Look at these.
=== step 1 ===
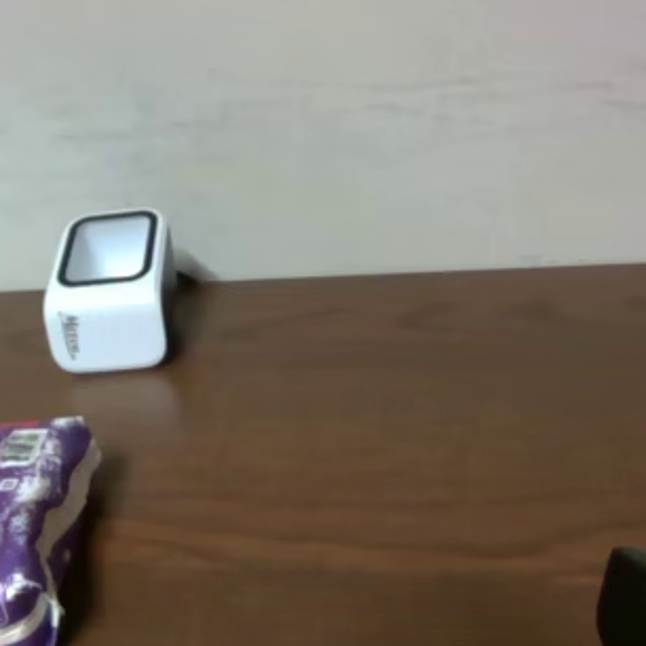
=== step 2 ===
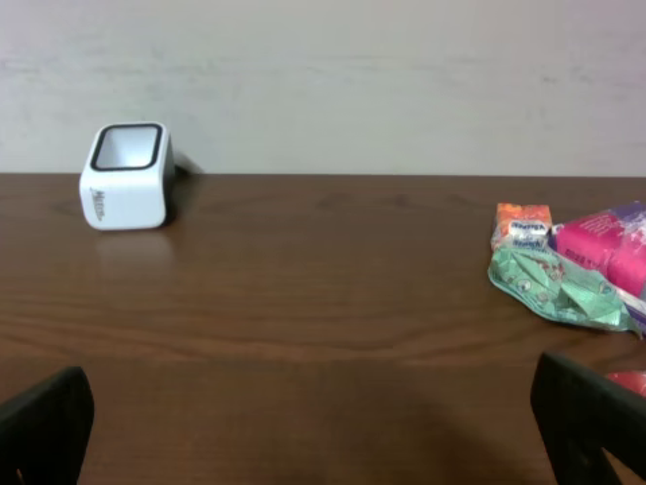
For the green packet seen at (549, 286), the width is 0.047 meters.
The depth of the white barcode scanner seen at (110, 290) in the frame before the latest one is 0.489 meters.
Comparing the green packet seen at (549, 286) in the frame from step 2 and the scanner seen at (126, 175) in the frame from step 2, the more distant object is the scanner.
